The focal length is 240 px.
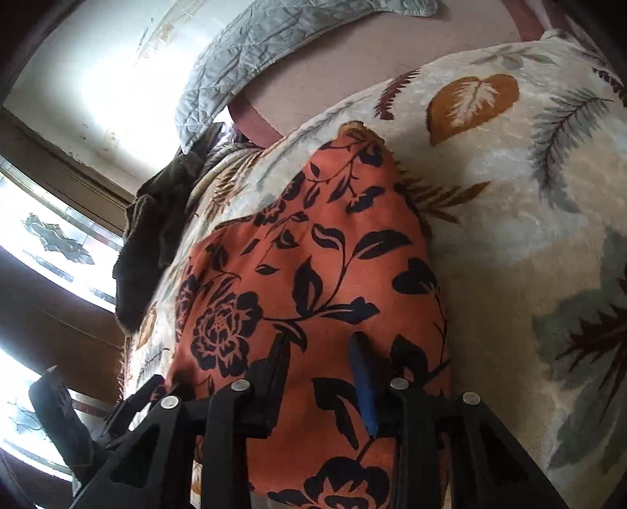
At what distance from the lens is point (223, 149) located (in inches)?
21.60

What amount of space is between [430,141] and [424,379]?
0.21 meters

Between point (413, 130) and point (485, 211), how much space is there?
0.446 feet

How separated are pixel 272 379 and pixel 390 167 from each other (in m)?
0.15

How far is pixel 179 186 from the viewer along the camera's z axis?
0.57 metres

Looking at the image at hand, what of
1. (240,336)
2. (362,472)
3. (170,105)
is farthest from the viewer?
(170,105)

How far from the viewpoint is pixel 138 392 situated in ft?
0.61

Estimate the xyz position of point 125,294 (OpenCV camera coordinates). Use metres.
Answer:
(-0.520, 0.049, 0.498)

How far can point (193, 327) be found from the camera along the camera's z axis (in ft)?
0.63

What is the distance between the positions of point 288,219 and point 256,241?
0.04m

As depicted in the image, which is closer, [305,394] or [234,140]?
[305,394]

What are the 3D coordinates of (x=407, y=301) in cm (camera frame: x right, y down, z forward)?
(4.1, 1.2, 10.5)

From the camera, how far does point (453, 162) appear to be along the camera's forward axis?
0.548 ft

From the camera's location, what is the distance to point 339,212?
154mm

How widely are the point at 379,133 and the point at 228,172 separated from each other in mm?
395

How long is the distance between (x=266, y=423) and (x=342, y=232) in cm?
11.2

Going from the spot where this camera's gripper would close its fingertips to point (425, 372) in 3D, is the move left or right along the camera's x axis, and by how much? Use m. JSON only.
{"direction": "right", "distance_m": 0.043}

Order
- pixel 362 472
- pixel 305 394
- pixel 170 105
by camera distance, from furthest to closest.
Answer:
pixel 170 105 → pixel 305 394 → pixel 362 472

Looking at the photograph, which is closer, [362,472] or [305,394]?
[362,472]

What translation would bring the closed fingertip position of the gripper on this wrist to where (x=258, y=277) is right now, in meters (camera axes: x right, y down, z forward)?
(-0.044, -0.035, 0.041)

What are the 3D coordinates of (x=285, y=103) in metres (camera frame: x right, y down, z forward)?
(-0.070, -0.369, 0.417)

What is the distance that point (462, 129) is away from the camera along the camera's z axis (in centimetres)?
17.4

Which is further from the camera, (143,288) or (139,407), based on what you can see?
(143,288)

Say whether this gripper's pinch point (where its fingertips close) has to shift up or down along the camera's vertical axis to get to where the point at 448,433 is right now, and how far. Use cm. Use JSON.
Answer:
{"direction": "down", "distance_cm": 1.9}

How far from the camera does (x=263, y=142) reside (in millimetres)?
517

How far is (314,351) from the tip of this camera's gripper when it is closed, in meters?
0.01

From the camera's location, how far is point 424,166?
18.4 centimetres
